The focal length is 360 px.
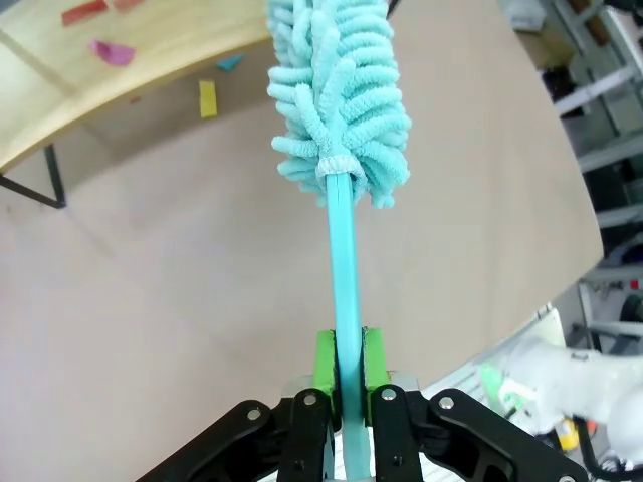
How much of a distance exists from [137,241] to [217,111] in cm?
18.7

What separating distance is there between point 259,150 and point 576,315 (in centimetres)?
210.9

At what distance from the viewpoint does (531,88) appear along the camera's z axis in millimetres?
548

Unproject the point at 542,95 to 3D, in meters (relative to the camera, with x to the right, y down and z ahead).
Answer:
(0.400, -0.279, 0.553)

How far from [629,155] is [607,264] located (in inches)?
25.12

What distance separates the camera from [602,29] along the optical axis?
190.6 cm

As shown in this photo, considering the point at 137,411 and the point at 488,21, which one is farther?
the point at 488,21

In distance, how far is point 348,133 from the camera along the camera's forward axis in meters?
0.127

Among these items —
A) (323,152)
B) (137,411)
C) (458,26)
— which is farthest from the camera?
(458,26)

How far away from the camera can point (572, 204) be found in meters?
0.545

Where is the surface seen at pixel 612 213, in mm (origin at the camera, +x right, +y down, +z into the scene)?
(1403, -163, 1392)

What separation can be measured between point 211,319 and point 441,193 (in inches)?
13.38

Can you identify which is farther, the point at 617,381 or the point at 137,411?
the point at 617,381

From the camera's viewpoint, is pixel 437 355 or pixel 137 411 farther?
pixel 437 355

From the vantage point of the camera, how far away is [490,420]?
0.285ft

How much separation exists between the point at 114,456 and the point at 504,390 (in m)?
0.671

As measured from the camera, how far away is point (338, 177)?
131 mm

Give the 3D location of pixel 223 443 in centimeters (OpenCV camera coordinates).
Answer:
(-2.8, 5.5, 8.9)

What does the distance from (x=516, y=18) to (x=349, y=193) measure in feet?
7.942

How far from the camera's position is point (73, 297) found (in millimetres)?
366

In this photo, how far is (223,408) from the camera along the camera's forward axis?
39.5 centimetres

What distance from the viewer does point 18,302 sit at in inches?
13.58

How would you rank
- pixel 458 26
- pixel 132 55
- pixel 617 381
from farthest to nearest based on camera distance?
pixel 458 26, pixel 617 381, pixel 132 55
